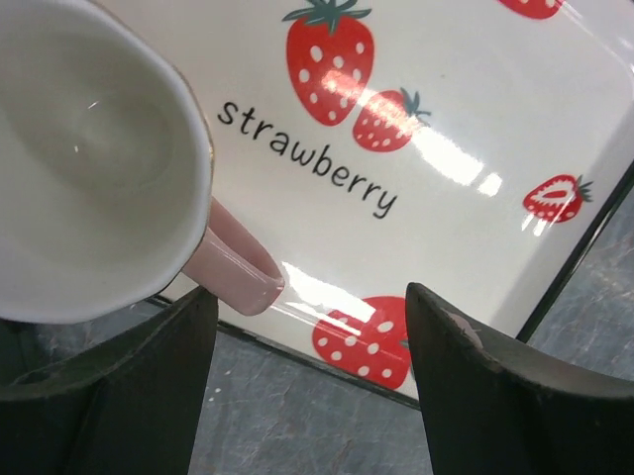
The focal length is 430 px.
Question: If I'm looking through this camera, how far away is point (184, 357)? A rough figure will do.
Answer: It's 11 cm away.

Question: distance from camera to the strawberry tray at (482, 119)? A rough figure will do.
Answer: That's 24 cm.

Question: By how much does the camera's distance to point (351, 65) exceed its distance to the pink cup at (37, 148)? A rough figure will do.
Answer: My estimate is 7 cm.

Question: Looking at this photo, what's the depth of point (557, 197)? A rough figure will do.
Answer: Somewhere near 27 cm.

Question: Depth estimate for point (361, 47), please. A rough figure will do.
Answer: Point (361, 47) sits about 22 cm away.

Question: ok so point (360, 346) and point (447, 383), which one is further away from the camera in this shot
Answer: Point (360, 346) lies farther out.

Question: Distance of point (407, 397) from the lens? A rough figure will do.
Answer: Somewhere near 28 cm.

